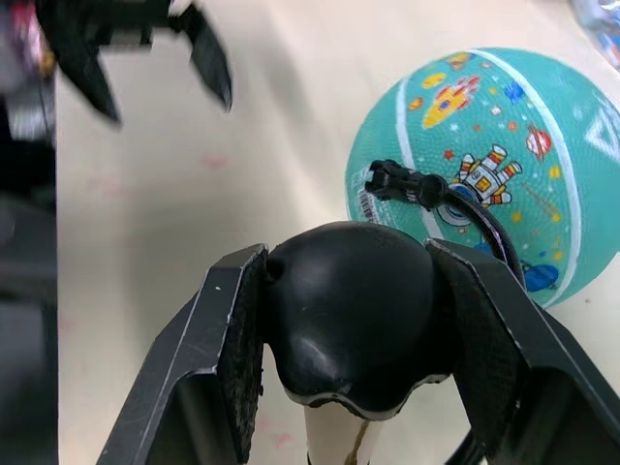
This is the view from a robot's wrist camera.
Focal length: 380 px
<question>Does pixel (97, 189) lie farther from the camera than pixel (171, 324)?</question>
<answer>yes</answer>
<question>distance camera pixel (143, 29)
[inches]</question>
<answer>Approximately 9.9 in.</answer>
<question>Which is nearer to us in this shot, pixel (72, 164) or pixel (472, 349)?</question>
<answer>Pixel (472, 349) is nearer.</answer>
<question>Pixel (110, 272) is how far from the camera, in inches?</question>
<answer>It's about 11.7 in away.</answer>
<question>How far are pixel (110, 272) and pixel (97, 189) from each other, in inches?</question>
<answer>Roughly 3.2 in in a straight line.</answer>
